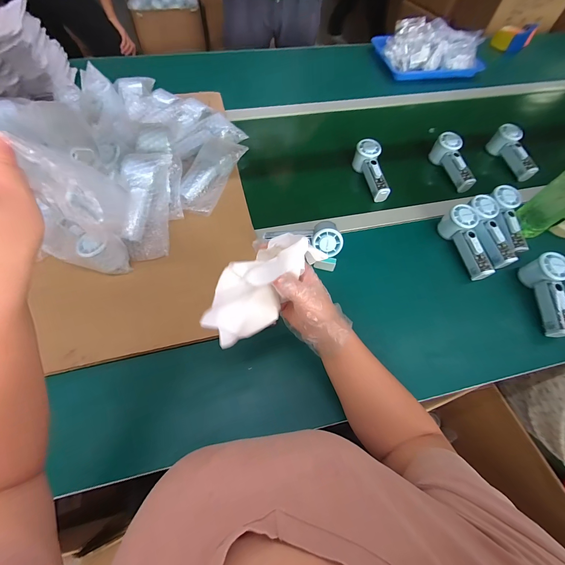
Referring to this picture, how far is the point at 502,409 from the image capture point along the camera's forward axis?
2.575 ft

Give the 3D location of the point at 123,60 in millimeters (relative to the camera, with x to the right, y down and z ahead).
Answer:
(-622, -866, 1084)

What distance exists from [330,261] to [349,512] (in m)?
0.38

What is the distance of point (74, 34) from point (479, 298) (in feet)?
5.98

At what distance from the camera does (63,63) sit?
0.78 meters

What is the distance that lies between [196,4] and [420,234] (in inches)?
74.59

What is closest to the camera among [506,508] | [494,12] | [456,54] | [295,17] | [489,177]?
[506,508]

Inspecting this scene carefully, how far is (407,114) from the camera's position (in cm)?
101.2

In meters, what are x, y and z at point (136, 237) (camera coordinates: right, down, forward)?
(-0.272, -0.084, 0.517)

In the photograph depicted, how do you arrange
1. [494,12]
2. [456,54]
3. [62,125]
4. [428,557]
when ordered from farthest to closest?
[494,12], [456,54], [62,125], [428,557]

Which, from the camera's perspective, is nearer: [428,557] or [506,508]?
[428,557]

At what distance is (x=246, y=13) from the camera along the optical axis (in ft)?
3.76

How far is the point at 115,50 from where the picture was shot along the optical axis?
4.181 feet

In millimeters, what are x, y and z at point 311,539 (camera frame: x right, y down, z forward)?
(22, 195, 211)

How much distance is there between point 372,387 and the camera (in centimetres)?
37.3

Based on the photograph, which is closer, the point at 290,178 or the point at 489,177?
the point at 489,177

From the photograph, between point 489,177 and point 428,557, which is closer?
point 428,557

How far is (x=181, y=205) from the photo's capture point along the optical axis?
0.57 meters

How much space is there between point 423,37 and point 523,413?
1.15m

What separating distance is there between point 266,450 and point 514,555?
0.669ft

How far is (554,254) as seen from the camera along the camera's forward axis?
0.51 metres

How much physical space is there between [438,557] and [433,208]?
1.920ft

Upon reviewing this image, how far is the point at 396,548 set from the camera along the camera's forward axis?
0.655 ft
